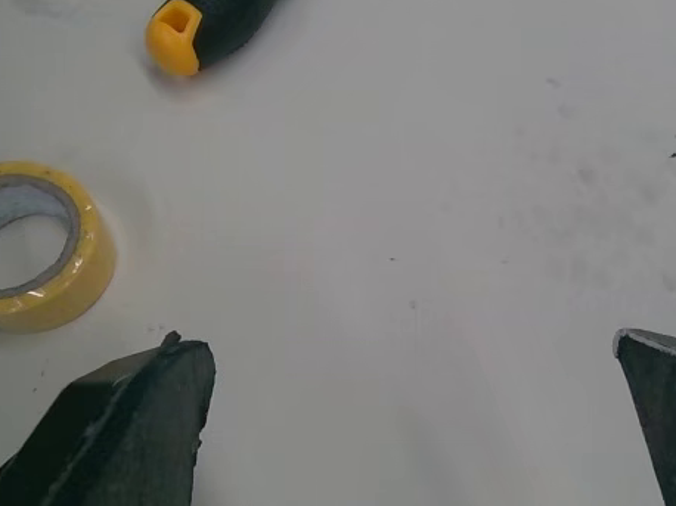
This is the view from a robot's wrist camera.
Roughly how far is the tape roll located at (11, 242) from pixel (287, 74) in the actual scene in millimeters? Number only. -> 108
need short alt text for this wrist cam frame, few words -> Gripper over white surface with tape and handle
Please tell me the depth of the tape roll located at (11, 242) as seen from the camera. In millimeters, please. Number only. -> 182
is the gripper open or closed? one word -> Open
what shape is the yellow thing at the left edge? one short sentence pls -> It's a ring with a round hole through the middle, partly cut off by the frame.
Which is farther out, pixel (253, 71) or pixel (312, 505)? -> pixel (253, 71)
